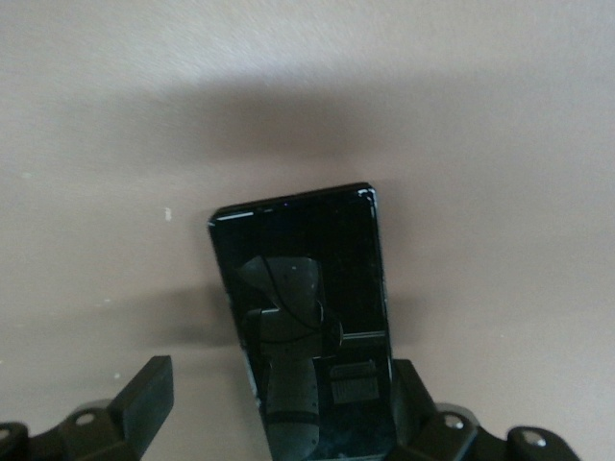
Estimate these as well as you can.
As for the surface at (59,364) and the surface at (75,179), the farther away is the surface at (59,364).
From where the picture was taken, the surface at (127,332) is about 17.8 centimeters away.
The distance from the camera to the surface at (327,351) comes out to 17.8 centimeters.
The picture puts the surface at (556,256) at a depth of 17.9 centimeters.
The Euclidean distance from the surface at (335,327) to the surface at (0,315) measures 15.4 centimeters.
